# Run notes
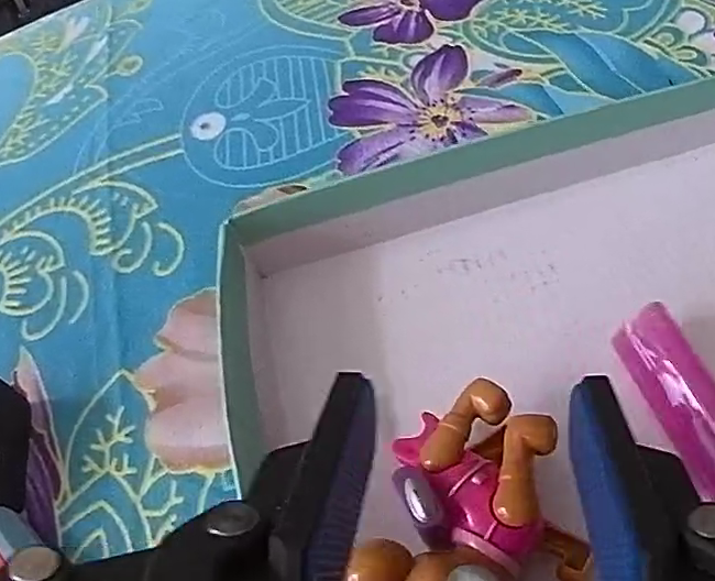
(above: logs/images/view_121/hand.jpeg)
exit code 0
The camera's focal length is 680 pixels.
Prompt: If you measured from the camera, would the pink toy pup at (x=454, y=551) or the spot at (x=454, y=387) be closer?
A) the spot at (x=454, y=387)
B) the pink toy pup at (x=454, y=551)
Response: B)

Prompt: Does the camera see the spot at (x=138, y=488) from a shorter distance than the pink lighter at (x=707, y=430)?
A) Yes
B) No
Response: B)

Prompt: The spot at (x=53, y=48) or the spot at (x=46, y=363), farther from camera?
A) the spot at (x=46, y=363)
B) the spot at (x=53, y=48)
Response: B)

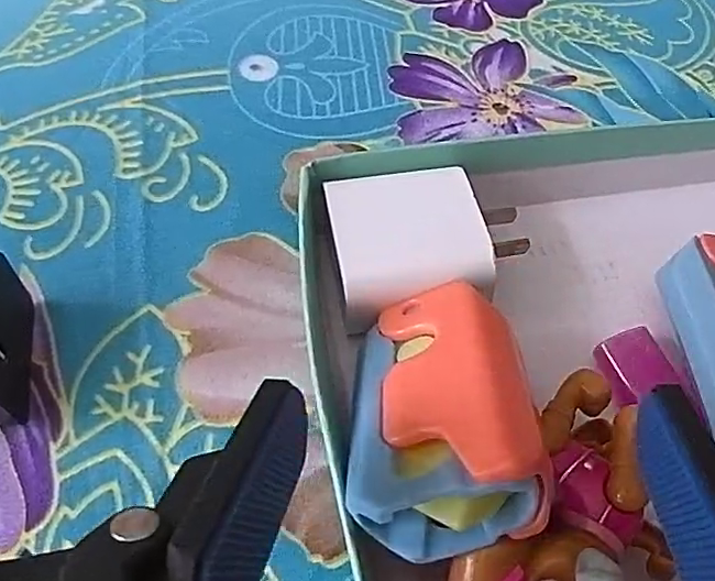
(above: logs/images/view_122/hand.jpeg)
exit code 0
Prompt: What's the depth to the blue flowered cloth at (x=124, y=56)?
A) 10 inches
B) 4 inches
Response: A)

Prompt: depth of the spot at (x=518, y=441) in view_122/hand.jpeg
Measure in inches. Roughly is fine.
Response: 5 inches.

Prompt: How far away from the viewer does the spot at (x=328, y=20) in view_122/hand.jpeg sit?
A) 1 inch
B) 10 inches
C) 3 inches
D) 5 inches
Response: B)

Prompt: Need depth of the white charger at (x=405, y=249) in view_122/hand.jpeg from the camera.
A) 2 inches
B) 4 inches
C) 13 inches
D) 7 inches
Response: D)

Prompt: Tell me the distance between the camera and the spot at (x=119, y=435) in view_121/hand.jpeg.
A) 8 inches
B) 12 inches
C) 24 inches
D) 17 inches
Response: A)

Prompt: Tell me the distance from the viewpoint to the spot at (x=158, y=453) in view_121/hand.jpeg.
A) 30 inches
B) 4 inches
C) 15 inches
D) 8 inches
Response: D)

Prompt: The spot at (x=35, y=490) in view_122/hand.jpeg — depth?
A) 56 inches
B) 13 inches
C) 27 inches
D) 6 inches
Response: D)

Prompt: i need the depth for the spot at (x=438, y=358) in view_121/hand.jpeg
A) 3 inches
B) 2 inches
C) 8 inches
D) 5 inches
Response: C)

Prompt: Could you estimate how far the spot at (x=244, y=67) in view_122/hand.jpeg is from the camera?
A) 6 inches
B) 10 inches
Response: B)

